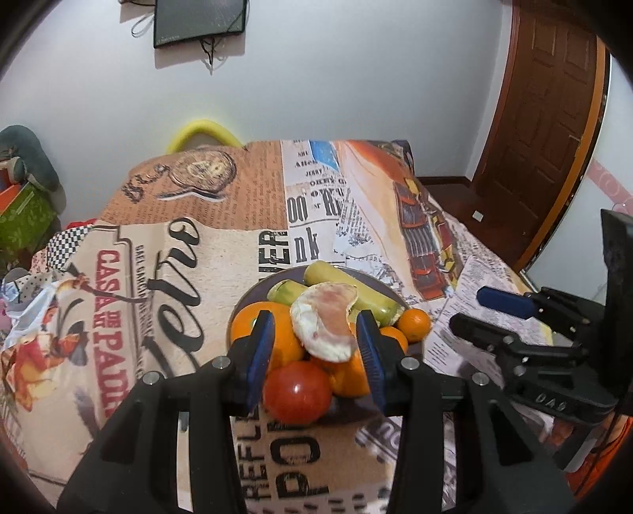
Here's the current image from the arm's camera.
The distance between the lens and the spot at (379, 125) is 126.7 cm.
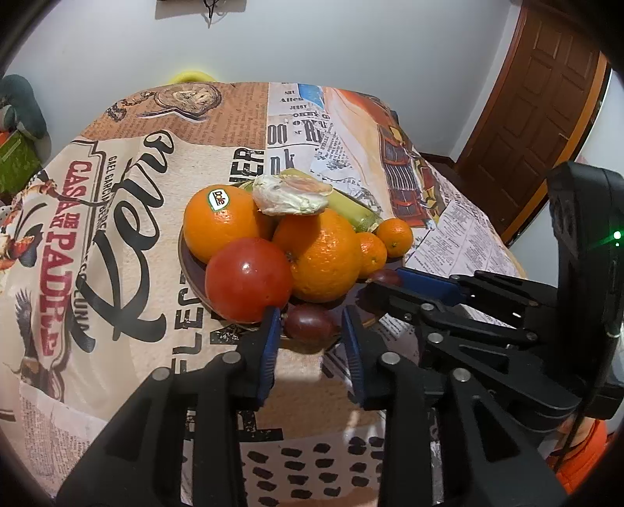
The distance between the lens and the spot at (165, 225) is 19.8 cm.
